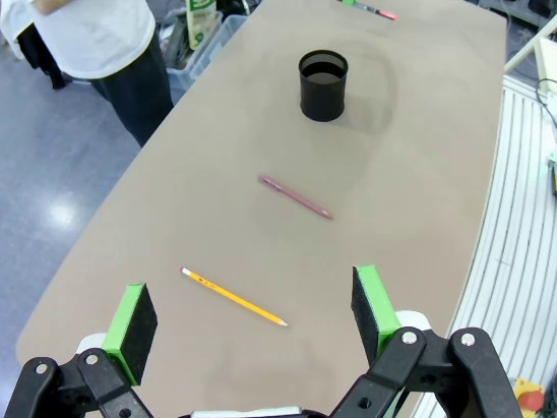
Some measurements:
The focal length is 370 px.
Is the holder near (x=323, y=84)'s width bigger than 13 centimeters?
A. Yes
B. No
B.
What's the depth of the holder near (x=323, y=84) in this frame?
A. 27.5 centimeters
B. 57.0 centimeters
B.
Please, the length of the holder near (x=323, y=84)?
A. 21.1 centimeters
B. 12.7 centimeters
B.
